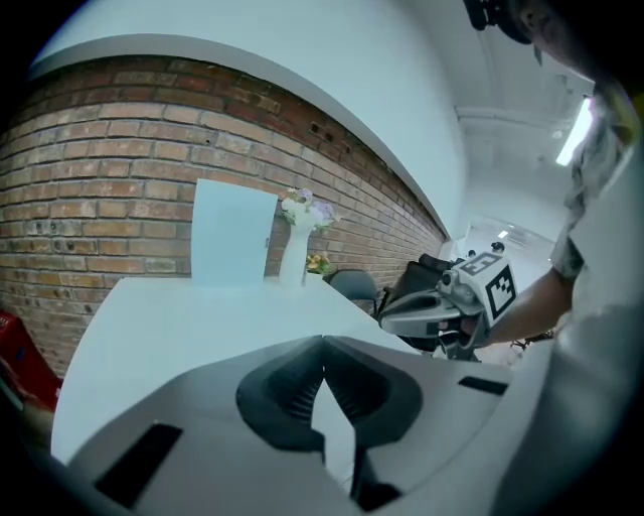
The distance separating the surface at (336, 305) and the surface at (248, 307) is roughly 0.31 meters.
The distance from the camera to the surface at (224, 204) is 0.38 meters.
The distance from the camera to the surface at (431, 328) is 0.16 meters.
The distance between the lens and the surface at (412, 186) is 0.92 meters.
The depth of the surface at (445, 247) exceeds that of the surface at (336, 305) by 1.97 meters.
Of the surface at (340, 235) and the surface at (248, 307), the one nearer the lens is the surface at (248, 307).
From the surface at (431, 328) to the surface at (412, 186) it is 1.09 meters.
The distance of the surface at (445, 247) from the surface at (224, 204) is about 3.45 meters.
